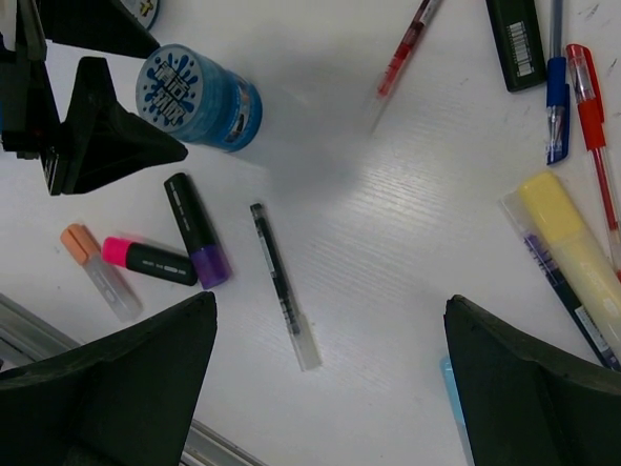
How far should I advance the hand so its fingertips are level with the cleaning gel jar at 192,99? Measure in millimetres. The cleaning gel jar at 192,99 is 176 mm ahead.
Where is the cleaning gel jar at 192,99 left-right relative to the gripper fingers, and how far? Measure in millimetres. Roughly 100 mm to the left for the cleaning gel jar at 192,99.
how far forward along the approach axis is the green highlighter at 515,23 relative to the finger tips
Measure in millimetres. 191 mm.
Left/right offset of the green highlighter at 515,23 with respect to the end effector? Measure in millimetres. Roughly 110 mm to the right for the green highlighter at 515,23.
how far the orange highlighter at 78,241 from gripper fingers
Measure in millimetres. The gap is 370 mm.
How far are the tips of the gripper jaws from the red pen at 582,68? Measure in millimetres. Something like 221 mm.
